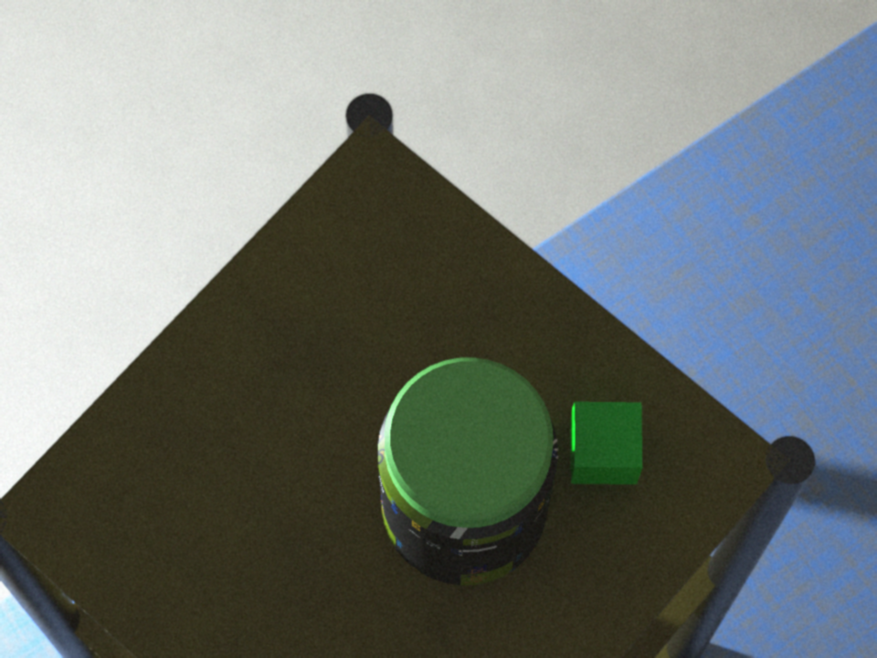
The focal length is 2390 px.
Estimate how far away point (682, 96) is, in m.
2.168
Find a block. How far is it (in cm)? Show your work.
Location: (606, 442)
Endpoints: (606, 402), (606, 483)
Span in the image = 483 - 402 = 81 px
Physical span ≈ 3.4 cm
Depth = focal length * physical span / span in the image = 2390 * 3.4 / 81 = 100.3 cm
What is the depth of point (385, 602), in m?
0.947
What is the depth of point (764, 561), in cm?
138.9
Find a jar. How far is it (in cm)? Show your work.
Location: (467, 471)
Endpoints: (379, 471), (555, 471)
Span in the image = 555 - 379 = 176 px
Physical span ≈ 6.4 cm
Depth = focal length * physical span / span in the image = 2390 * 6.4 / 176 = 86.9 cm
